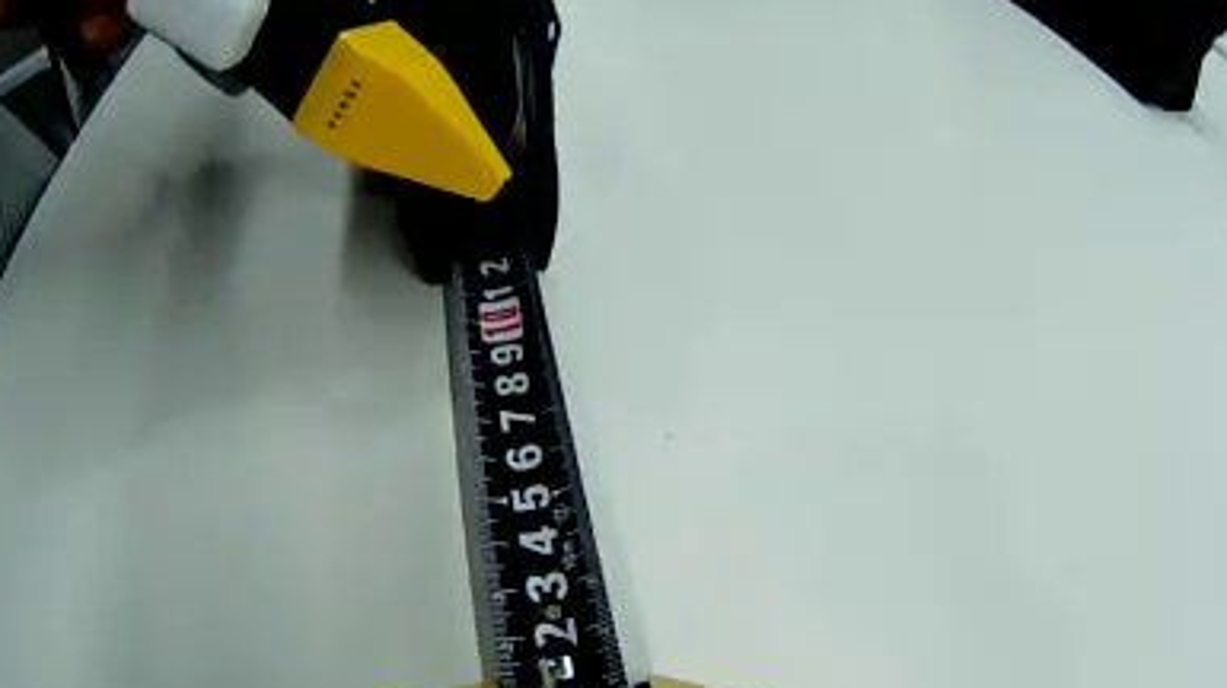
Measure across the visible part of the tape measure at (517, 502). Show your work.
Physical size ≈ 2.4 cm
Endpoints: (467, 514), (582, 488)
Size in the image = √((582 - 467)² + (514 - 488)²) = 118 px
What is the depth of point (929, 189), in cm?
21.0
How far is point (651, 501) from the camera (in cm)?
14.8
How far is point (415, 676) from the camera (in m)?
0.127
